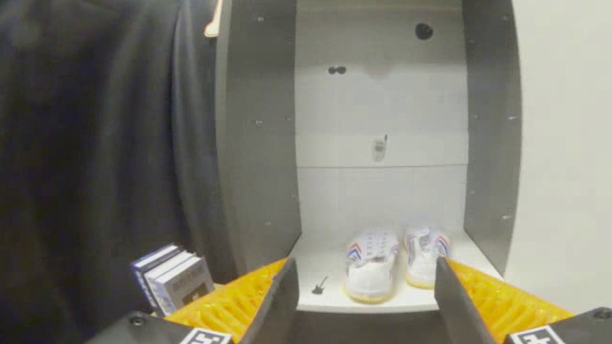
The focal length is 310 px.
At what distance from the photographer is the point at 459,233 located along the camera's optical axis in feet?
1.819

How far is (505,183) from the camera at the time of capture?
36.6cm

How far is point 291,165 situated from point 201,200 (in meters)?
0.485

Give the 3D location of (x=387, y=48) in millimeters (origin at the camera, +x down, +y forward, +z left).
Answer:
(-282, 559, -156)

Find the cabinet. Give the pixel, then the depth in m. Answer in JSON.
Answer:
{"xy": [256, 166], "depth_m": 0.428}

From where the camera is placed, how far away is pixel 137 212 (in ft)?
2.738

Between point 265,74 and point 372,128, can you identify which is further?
point 372,128

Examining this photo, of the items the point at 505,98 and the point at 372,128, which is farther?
the point at 372,128

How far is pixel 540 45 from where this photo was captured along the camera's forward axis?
228mm

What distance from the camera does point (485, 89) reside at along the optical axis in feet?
1.394

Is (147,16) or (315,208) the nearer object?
(315,208)

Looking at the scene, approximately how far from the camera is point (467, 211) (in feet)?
1.806

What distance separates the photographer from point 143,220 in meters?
0.849

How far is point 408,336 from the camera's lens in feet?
1.598

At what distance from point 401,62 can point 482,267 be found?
0.463 m

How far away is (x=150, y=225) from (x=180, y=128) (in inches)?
13.92

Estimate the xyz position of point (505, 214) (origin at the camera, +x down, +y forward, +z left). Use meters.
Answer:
(0.076, 0.364, -0.270)

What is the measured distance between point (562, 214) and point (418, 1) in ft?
1.821
